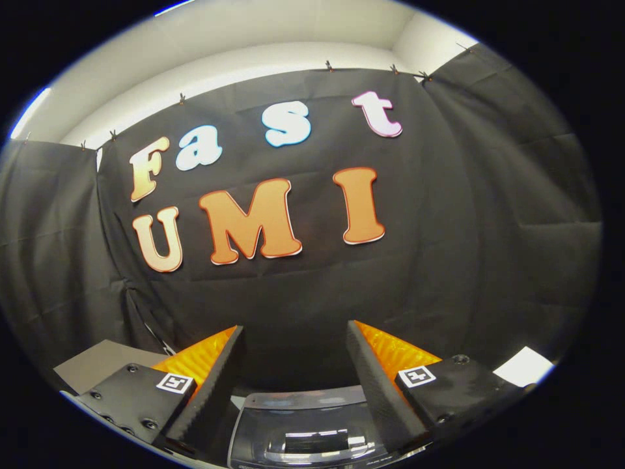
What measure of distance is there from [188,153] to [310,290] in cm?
88.6

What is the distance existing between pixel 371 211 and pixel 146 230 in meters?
1.05

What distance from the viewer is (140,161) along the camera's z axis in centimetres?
77.1

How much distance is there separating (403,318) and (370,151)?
840 millimetres

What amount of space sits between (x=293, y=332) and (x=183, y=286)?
1.850 ft

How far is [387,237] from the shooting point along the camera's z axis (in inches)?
31.17

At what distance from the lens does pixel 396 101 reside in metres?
0.74

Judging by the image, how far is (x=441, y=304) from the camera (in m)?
0.81

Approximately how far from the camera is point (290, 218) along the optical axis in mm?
786

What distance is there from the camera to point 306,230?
2.594 ft

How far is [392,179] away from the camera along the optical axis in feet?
2.53

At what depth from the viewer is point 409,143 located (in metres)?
0.76

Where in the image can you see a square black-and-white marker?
(175, 382)

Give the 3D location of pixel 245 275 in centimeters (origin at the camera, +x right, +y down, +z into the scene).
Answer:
(-27.2, 19.0, 80.9)

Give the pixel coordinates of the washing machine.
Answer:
(301, 430)

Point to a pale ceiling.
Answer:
[262,39]

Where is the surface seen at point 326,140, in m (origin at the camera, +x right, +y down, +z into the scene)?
(0.063, -0.431, 0.760)
